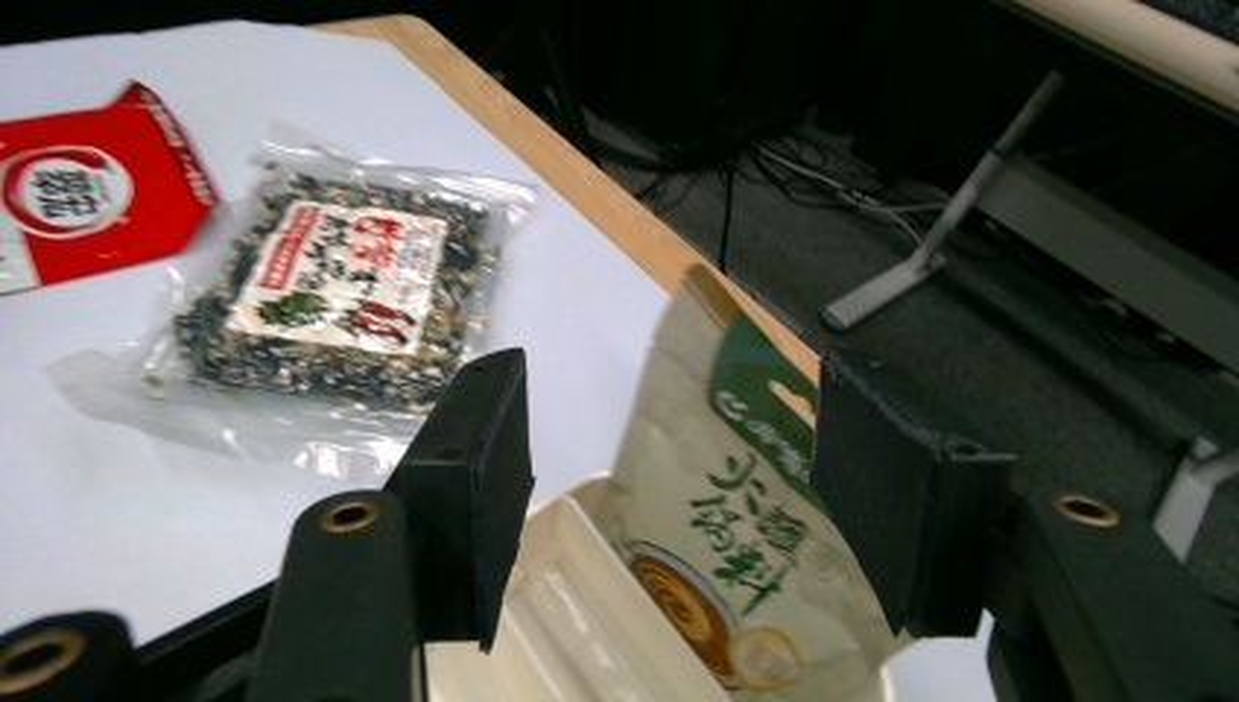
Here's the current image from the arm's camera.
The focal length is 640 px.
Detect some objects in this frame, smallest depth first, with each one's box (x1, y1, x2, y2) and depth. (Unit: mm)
- white plastic container: [427, 474, 731, 702], 291 mm
- clear bag of grains: [146, 146, 535, 415], 378 mm
- red snack package: [0, 82, 219, 295], 397 mm
- gray metal table leg: [1154, 439, 1239, 562], 1359 mm
- gray metal table leg: [821, 70, 1064, 331], 1500 mm

